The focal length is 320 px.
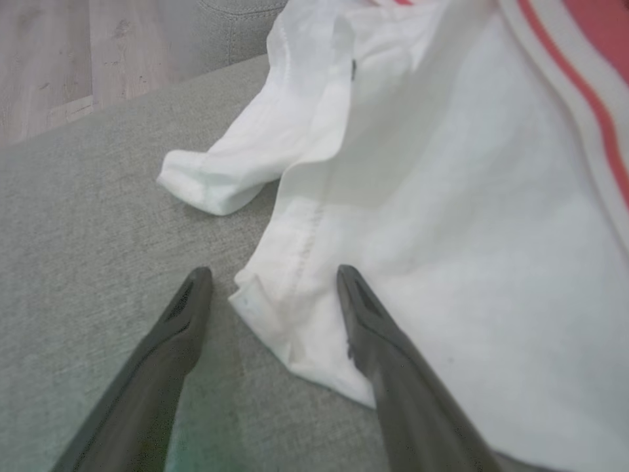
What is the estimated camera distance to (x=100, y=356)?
9.1 cm

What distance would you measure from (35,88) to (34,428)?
1195 millimetres

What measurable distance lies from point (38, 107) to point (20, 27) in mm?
670

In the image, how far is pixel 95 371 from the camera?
0.088 m

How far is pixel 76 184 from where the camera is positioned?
0.134 m

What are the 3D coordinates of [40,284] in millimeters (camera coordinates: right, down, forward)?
(-103, 18, 107)

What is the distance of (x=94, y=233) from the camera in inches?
4.63

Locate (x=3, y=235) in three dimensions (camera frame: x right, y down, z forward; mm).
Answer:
(-136, -1, 122)

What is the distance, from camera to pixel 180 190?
0.110m

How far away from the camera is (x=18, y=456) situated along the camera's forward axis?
7.5 centimetres

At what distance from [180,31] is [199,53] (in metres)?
0.074

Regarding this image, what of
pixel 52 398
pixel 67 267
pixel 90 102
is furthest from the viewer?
pixel 90 102

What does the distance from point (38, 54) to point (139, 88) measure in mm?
524

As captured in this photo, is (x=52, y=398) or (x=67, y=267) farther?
(x=67, y=267)

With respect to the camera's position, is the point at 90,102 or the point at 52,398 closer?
the point at 52,398

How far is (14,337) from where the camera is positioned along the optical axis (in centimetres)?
9.6

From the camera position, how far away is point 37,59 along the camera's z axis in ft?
3.133

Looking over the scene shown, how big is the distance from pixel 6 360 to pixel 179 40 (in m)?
0.447

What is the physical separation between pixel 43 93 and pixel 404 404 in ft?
3.972

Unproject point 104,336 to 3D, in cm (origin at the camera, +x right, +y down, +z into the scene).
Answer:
(-6.8, 3.3, 9.4)

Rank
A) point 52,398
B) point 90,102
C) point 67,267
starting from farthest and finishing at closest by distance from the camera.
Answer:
point 90,102
point 67,267
point 52,398

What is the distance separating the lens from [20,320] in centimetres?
9.9
